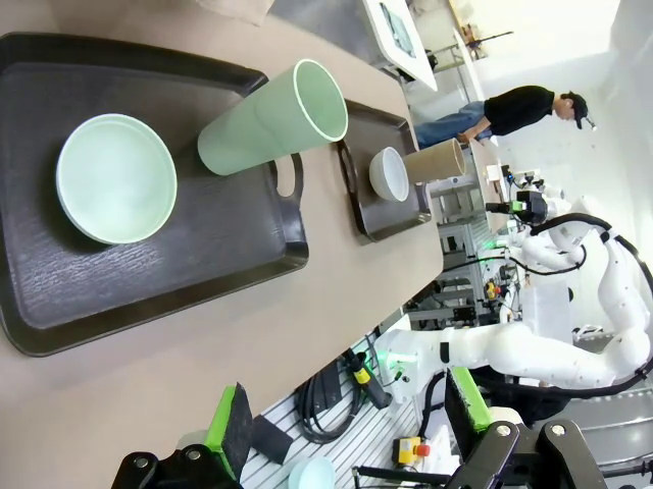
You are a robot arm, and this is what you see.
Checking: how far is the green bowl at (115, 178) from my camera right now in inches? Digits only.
12.7
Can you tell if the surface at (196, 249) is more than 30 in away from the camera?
no
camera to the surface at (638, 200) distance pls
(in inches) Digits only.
136.8
